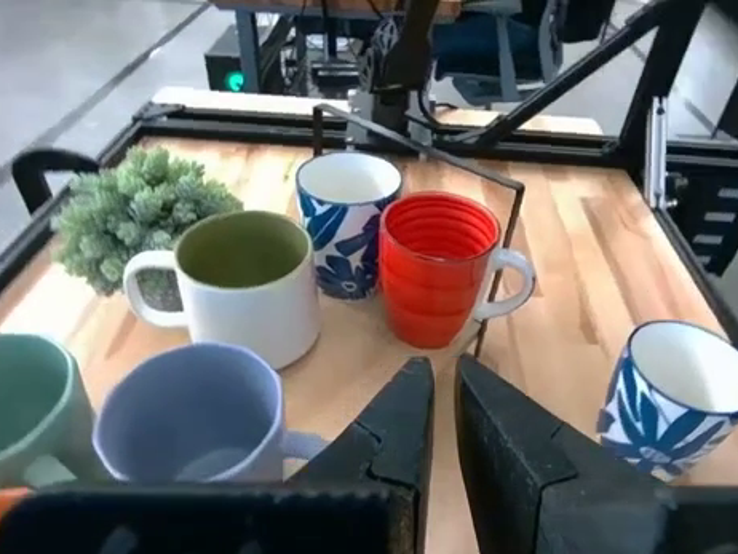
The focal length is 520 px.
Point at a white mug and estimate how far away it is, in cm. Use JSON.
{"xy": [240, 261], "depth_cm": 40.5}
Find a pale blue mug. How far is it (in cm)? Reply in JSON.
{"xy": [687, 372], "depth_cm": 36.8}
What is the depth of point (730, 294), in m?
1.979
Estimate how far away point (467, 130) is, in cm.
79.4
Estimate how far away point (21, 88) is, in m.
3.004
